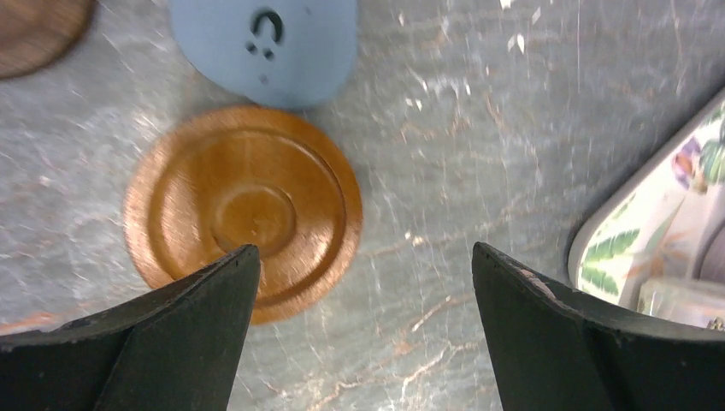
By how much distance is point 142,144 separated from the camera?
0.533ft

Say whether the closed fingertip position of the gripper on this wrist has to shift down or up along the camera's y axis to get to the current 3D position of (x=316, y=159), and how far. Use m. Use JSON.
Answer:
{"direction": "up", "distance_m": 0.041}

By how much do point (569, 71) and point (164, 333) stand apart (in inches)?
9.85

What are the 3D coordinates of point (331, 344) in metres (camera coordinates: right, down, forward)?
(-0.022, 0.083, 0.221)

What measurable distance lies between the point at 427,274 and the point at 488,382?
11.3 cm

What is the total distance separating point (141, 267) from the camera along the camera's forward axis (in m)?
0.165

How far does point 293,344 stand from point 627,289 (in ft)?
0.863

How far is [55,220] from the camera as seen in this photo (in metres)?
0.159

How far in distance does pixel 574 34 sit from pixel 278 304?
0.233 metres

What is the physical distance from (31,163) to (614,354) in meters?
0.207

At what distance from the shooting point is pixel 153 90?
0.520ft

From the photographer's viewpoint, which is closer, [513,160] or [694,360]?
[694,360]

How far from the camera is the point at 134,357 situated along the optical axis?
70 mm

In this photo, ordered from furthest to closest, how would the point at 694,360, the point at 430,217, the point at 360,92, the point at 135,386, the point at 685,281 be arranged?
1. the point at 685,281
2. the point at 430,217
3. the point at 360,92
4. the point at 135,386
5. the point at 694,360

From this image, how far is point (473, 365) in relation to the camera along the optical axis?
0.870 ft

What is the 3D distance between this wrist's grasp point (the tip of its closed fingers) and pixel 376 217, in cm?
6.2

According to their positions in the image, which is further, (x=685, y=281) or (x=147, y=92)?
(x=685, y=281)

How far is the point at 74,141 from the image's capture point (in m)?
0.154

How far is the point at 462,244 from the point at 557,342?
153 millimetres

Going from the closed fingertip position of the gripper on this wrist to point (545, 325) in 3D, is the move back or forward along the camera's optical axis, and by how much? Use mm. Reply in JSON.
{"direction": "back", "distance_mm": 62}

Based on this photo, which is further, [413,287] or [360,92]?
[413,287]

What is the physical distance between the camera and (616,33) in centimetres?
23.1

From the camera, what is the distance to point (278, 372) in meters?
0.214

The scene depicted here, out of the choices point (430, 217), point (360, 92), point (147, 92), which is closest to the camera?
point (147, 92)

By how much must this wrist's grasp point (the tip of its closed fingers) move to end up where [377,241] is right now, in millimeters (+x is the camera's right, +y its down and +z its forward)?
(7, 2, 64)

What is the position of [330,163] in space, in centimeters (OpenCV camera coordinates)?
(-1.9, -2.1, 18.1)

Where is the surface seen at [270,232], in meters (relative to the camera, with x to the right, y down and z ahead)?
(-0.049, 0.013, 0.185)
